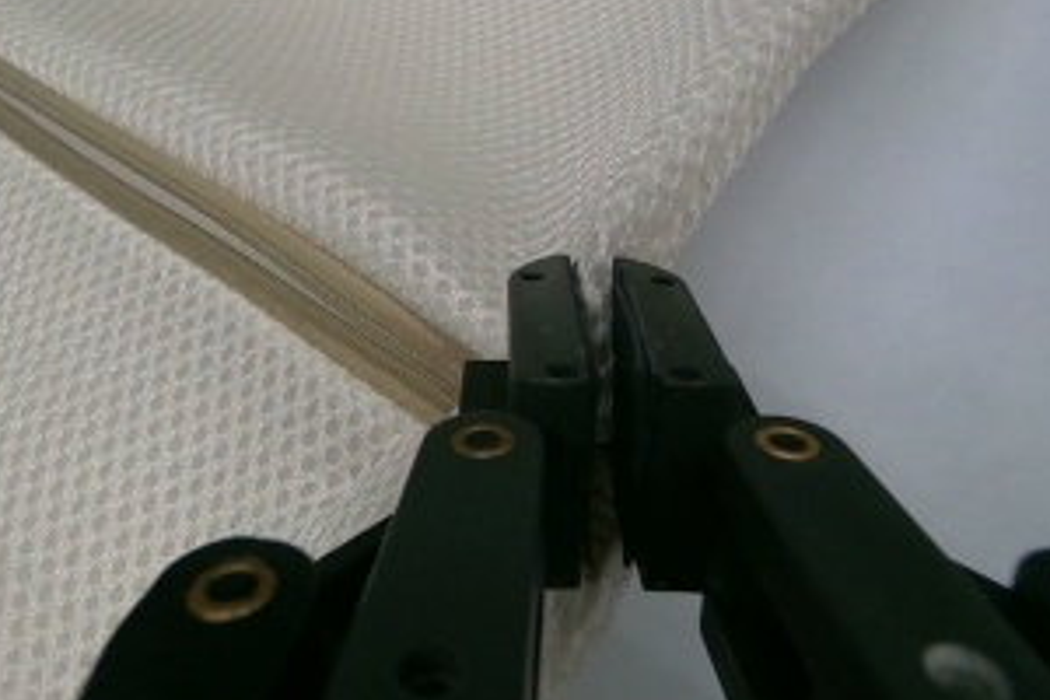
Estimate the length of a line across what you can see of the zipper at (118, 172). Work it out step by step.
Physical size ~ 1.4 cm
Edges: (99, 201), (141, 140)
Size in pixels = sqrt((141 - 99)**2 + (201 - 140)**2) = 74 px
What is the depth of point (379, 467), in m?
0.11
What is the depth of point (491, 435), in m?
0.07
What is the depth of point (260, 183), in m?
0.13
